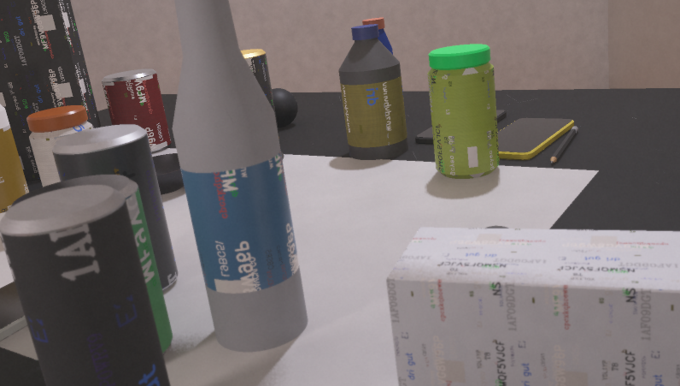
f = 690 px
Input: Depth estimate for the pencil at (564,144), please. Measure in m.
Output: 0.727 metres.
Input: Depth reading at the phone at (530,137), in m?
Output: 0.763 metres.
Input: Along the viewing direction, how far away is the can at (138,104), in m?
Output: 0.932 metres.
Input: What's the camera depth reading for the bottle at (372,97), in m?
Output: 0.763 metres.
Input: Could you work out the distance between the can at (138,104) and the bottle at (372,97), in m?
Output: 0.351 metres.
